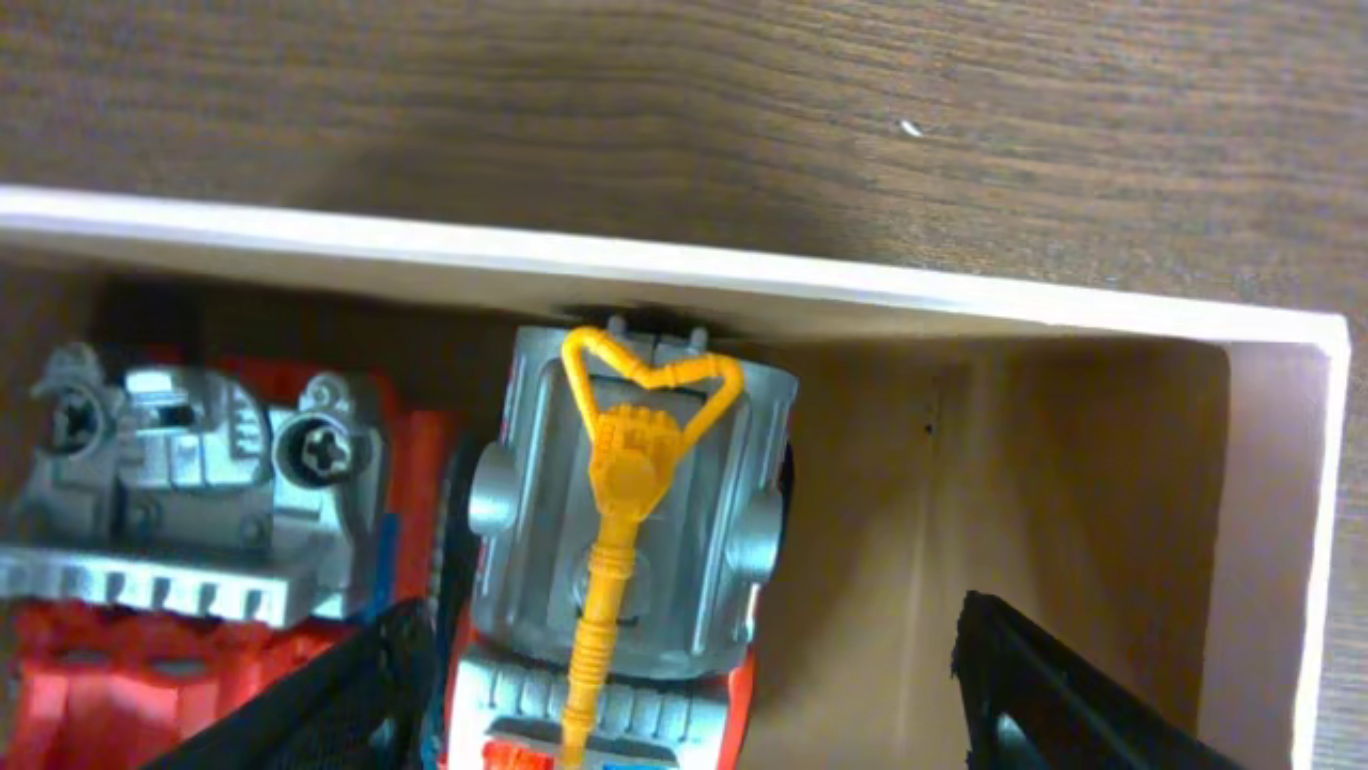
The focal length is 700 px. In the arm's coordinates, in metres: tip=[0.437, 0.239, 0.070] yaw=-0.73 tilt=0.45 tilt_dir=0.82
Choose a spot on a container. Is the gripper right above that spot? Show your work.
Container: at (1104, 527)
Spot straight below the gripper: (676, 607)
Error right in the picture ≈ 0.063 m
Error up in the picture ≈ 0.013 m
Picture right, in the arm's axes = (cos(yaw), sin(yaw)) = (cos(-0.73), sin(-0.73)) = (0.745, -0.667)
Picture up, in the arm's axes = (-sin(yaw), cos(yaw)) = (0.667, 0.745)
Move = error right × picture right + error up × picture up = 0.063 × (0.745, -0.667) + 0.013 × (0.667, 0.745) = (0.056, -0.032) m
New position = tip + move = (0.437, 0.239) + (0.056, -0.032) = (0.493, 0.207) m
Distance to move = √(0.056² + (-0.032)²) = 0.064 m
Lined up (within 0.02 m)? 0.064 ≥ 0.02, so no
